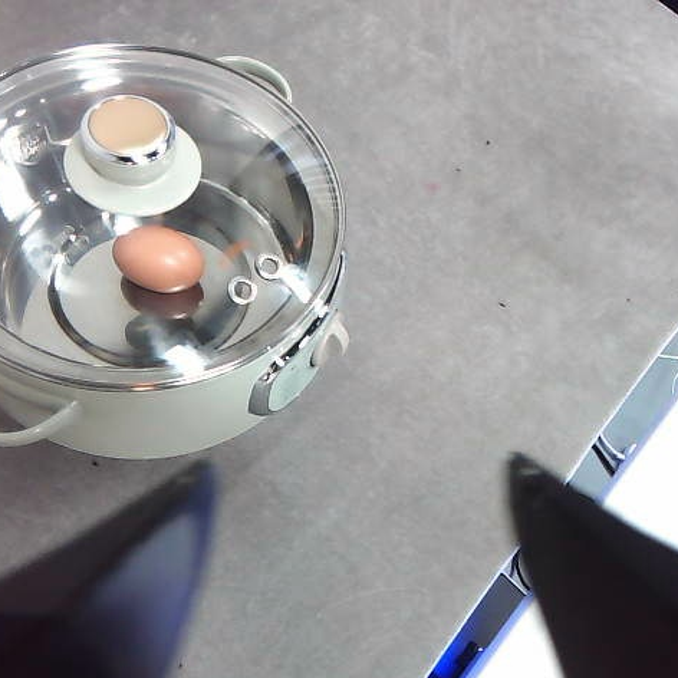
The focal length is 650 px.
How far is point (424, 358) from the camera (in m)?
0.53
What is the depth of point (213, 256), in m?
0.51
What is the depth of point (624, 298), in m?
0.59
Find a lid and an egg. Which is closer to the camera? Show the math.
Lid: pixel (88, 144), depth ≈ 32.9 cm
Egg: pixel (152, 254), depth ≈ 42.1 cm
Compare the depths: 32.9 < 42.1
Closer to the camera: lid
